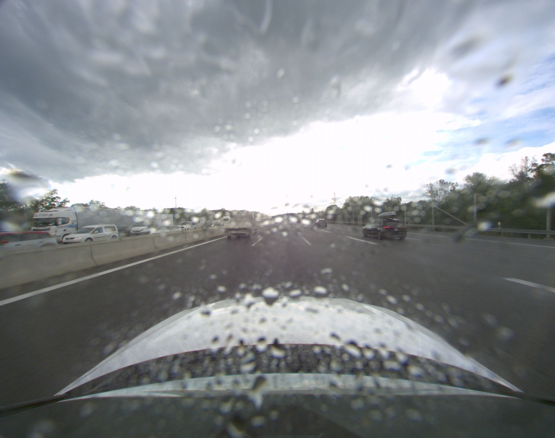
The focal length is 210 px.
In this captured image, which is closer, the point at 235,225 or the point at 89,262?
the point at 89,262

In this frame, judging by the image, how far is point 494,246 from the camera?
10274mm

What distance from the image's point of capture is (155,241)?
11055 millimetres

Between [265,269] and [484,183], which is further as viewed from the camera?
[484,183]

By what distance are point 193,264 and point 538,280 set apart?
9.27 metres

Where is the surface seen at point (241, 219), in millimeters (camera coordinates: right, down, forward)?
(-3217, 127, 16872)

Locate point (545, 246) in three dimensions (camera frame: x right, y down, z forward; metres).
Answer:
(12.73, 1.38, 9.99)

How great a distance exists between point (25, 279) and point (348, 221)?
5982cm

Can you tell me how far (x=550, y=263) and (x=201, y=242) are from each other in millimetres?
16065

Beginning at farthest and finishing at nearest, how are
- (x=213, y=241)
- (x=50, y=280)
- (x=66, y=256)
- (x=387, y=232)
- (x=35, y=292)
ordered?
1. (x=213, y=241)
2. (x=387, y=232)
3. (x=66, y=256)
4. (x=50, y=280)
5. (x=35, y=292)

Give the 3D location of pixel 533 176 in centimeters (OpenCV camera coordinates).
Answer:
(5613, -917, 4620)

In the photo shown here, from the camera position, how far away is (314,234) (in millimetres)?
19892

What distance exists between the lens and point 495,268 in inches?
231

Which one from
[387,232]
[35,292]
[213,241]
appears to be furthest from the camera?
[213,241]

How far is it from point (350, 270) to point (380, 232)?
32.6ft

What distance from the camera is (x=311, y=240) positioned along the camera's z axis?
14.8 metres

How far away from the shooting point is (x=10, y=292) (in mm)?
4655

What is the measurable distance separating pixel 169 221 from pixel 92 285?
28.8 m

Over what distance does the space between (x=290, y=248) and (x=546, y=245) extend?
12.9 metres

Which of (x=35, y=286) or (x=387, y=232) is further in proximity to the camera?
(x=387, y=232)

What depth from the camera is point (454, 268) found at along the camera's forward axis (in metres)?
5.96

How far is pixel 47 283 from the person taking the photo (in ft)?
17.0

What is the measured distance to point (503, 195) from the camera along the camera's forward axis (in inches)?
1642
